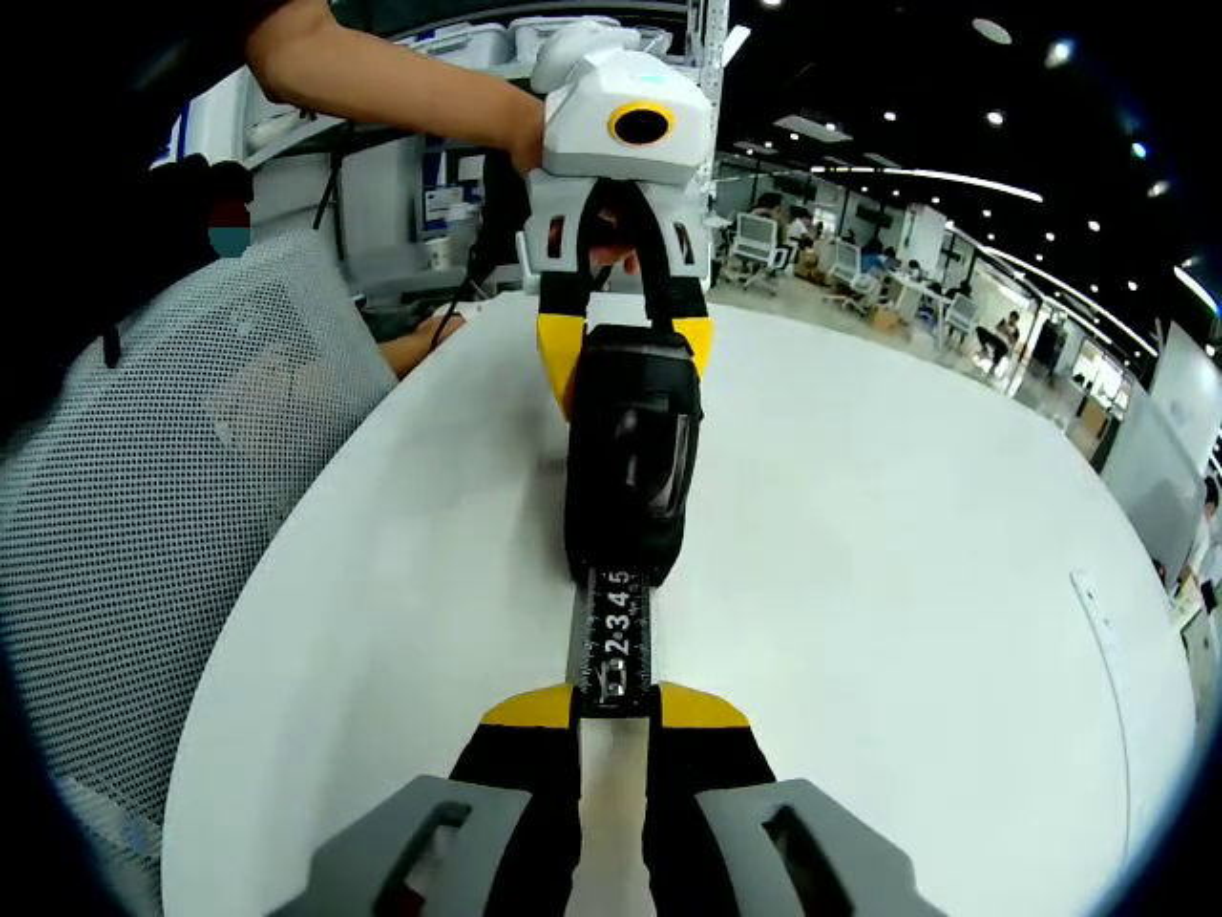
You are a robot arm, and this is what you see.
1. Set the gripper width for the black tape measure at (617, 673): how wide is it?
To grasp the black tape measure at (617, 673), the gripper must open about 2.2 centimeters.
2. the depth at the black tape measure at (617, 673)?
The z-distance from the camera to the black tape measure at (617, 673) is 12.0 centimeters.
